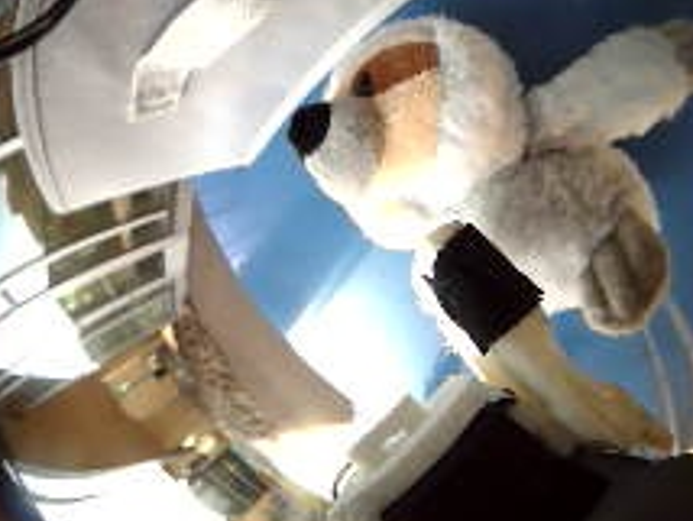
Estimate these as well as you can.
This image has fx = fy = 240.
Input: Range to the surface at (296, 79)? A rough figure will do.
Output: ~12cm
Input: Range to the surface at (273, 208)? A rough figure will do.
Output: ~22cm
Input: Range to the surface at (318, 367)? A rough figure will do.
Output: ~29cm
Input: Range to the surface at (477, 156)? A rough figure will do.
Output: ~5cm
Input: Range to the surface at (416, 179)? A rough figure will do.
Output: ~6cm
